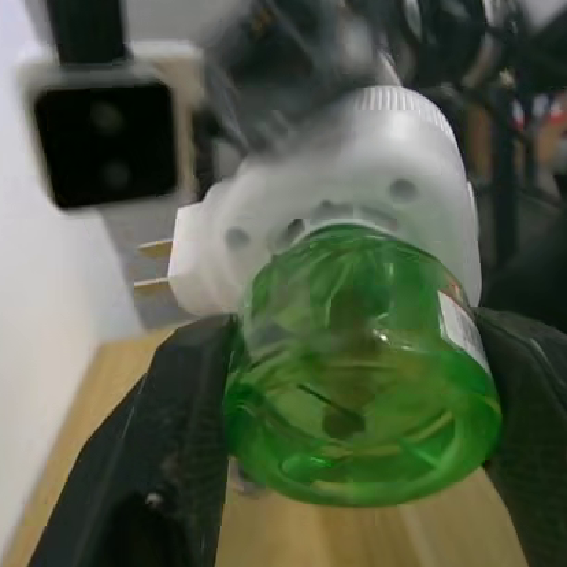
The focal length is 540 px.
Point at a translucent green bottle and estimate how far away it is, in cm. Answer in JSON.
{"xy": [362, 400], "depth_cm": 7.5}
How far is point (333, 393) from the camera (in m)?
0.074
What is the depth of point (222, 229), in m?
0.118
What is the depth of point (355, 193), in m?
0.107
